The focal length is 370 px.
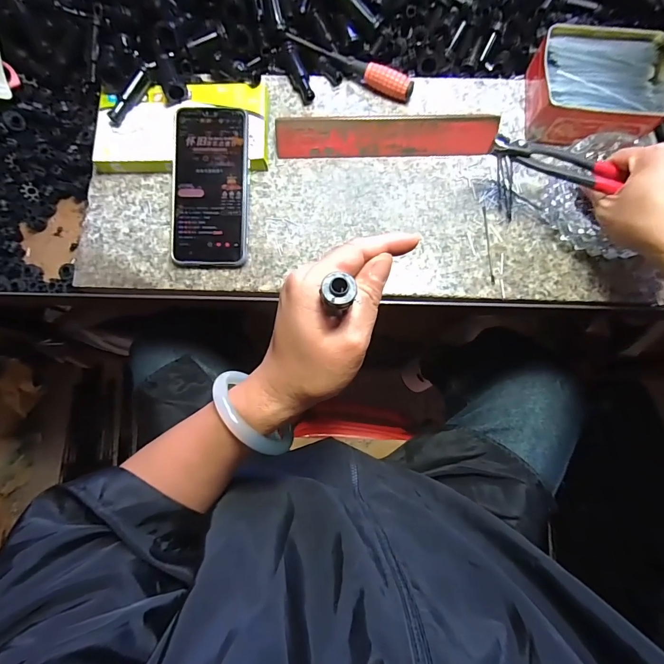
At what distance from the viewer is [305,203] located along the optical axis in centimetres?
39.3

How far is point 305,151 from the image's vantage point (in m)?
0.40

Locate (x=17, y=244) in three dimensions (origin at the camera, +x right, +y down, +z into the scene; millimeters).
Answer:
(-347, -96, 409)

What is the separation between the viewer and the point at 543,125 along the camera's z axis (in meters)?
0.38

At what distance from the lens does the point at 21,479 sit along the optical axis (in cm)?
107.9

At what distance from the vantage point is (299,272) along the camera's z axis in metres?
0.21

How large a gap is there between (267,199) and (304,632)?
0.37 meters

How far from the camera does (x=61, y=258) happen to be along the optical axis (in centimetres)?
40.6

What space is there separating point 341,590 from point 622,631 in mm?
170

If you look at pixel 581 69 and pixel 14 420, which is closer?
pixel 581 69

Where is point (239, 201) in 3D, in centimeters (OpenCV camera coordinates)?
(-9.3, -13.2, 37.3)

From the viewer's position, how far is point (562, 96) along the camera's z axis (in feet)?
1.25

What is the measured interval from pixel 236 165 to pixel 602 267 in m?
0.39

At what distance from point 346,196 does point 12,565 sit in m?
0.39

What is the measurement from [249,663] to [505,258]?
1.235 ft

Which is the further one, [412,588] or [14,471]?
[14,471]

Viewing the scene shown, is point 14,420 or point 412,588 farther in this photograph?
point 14,420

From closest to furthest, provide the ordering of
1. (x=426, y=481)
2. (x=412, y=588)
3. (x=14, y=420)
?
(x=412, y=588) < (x=426, y=481) < (x=14, y=420)

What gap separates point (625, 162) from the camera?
0.32 m

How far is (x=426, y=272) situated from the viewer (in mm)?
375

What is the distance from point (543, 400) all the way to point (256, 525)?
1.296ft

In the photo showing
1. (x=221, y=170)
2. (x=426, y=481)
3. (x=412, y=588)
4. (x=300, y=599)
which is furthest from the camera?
(x=426, y=481)

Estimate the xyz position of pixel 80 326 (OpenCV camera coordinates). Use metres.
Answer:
(-0.481, -0.010, 0.707)
